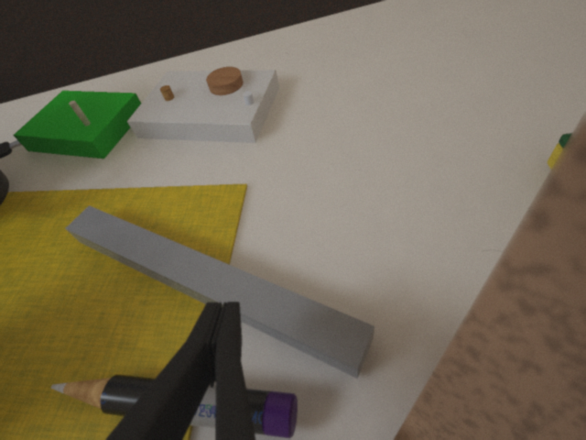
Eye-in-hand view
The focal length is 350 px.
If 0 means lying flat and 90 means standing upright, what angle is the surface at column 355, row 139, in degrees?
0
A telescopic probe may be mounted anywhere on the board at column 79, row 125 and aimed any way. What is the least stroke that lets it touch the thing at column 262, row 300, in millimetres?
77
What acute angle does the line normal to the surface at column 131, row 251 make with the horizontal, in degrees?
90
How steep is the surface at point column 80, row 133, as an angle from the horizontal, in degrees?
0
